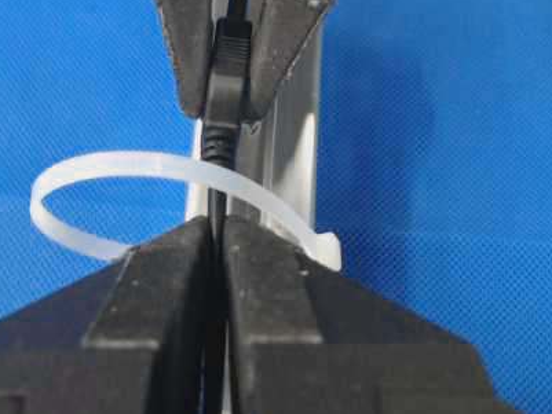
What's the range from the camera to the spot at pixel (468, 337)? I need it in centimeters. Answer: 22 cm
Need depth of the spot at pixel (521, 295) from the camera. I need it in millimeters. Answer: 229 mm
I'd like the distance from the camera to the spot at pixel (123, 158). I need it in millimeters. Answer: 149 mm
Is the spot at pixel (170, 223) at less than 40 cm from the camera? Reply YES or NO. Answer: YES
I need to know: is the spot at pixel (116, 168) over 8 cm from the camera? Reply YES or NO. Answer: YES
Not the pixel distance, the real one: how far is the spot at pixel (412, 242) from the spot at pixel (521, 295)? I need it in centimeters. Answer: 3 cm
